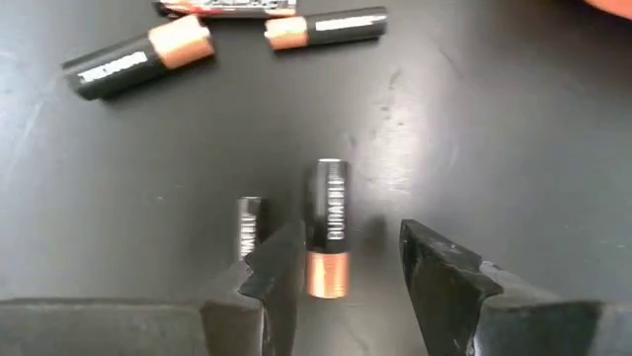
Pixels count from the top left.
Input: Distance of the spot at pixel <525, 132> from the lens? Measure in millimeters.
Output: Close to 128 mm.
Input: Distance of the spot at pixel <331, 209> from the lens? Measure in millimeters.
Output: Close to 110 mm.
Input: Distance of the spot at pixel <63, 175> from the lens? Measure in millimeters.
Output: Close to 116 mm.
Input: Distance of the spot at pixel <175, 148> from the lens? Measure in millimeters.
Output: Close to 118 mm.
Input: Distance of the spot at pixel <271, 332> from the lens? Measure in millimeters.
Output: Close to 69 mm.
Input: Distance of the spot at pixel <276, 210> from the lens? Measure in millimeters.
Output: Close to 121 mm.
